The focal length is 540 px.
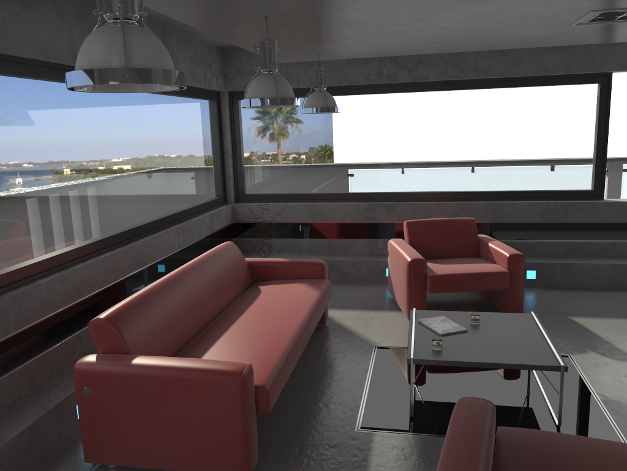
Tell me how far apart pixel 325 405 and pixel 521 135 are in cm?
449

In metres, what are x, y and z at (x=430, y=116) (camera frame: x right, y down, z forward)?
(1.47, -1.51, 6.86)

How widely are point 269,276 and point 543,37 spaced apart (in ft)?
10.8

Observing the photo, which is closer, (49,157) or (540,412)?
(540,412)

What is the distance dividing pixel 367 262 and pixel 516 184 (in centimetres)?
211

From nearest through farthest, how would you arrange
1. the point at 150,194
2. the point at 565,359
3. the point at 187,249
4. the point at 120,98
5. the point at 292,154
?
the point at 565,359, the point at 120,98, the point at 150,194, the point at 187,249, the point at 292,154

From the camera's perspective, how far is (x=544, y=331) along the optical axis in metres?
3.96

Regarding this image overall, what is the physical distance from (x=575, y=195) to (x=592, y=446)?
492 centimetres

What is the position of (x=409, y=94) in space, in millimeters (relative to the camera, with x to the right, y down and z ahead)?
(1211, -1776, 6862)

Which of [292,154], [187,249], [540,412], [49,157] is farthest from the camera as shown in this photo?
[292,154]

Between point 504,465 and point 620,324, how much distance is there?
361 cm

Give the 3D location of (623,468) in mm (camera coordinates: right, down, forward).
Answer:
(1269, 953, 2221)

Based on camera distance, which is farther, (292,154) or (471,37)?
(292,154)

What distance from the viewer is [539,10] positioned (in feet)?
11.7

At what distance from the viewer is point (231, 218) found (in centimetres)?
735

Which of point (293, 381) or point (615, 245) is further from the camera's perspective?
point (615, 245)

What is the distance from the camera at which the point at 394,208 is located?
22.9ft

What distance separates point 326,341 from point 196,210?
2452 mm

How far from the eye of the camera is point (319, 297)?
4677 millimetres

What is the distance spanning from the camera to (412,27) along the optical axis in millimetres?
4047

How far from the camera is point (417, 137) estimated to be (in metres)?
6.94

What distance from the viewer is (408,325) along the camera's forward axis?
534 cm

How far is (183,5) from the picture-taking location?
3.08 meters
